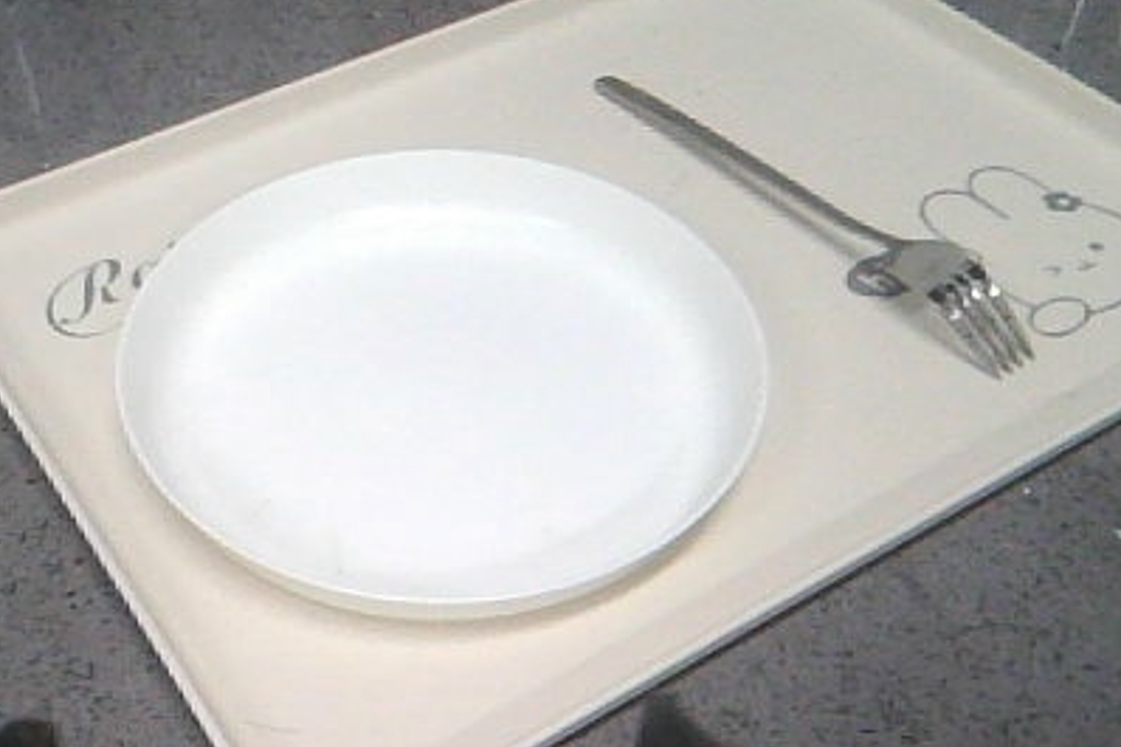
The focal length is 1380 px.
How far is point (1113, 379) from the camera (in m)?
0.397
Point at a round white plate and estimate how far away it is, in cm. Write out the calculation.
Pixel: (446, 384)
Edges: (116, 384), (764, 384)
Apparent size = 764 − 116 = 648 px
Real size ≈ 18.1 cm
Depth = focal length × real size / apparent size = 1380 × 18.1 / 648 = 38.5 cm
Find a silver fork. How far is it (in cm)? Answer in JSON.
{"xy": [933, 269], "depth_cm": 42.6}
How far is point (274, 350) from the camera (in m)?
0.416
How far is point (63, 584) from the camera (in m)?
0.364
